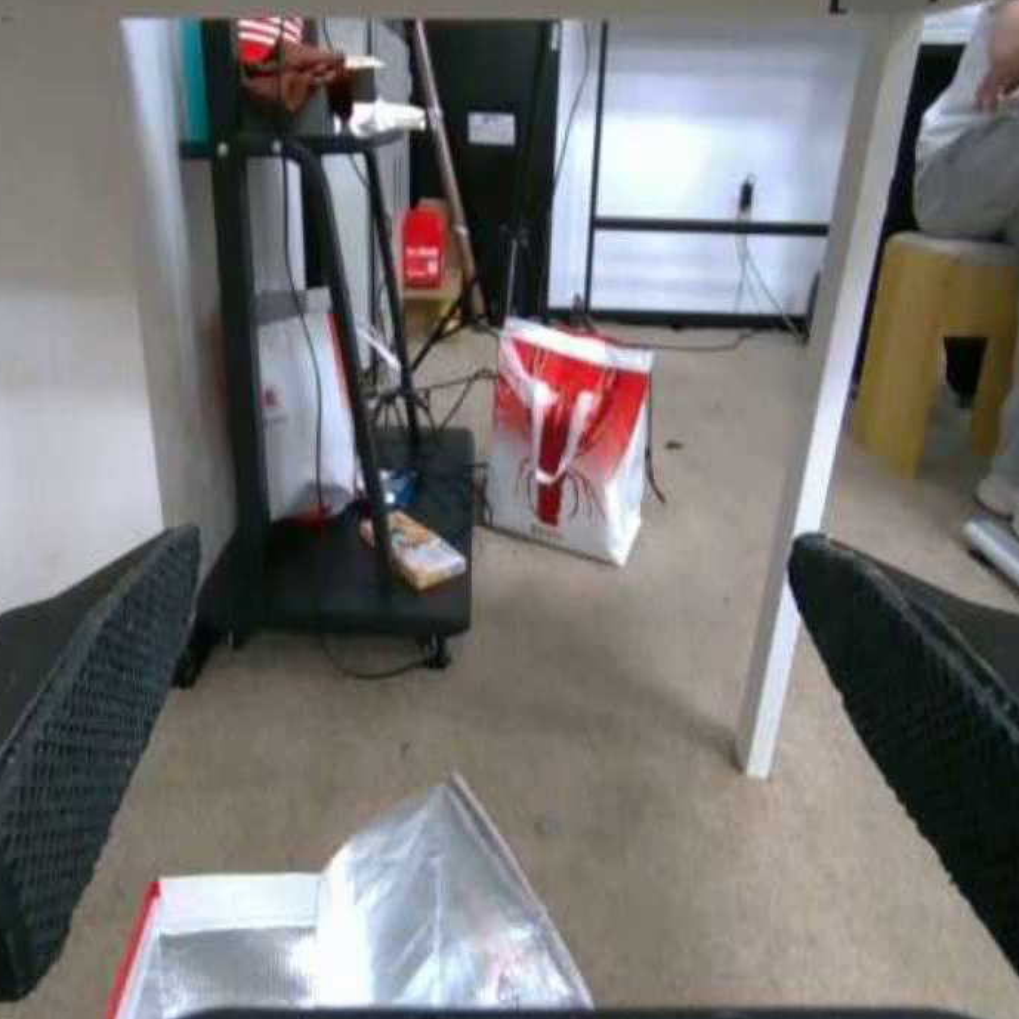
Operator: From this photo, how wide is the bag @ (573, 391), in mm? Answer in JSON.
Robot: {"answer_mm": 279}
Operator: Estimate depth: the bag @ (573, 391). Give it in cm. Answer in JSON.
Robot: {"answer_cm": 127.9}
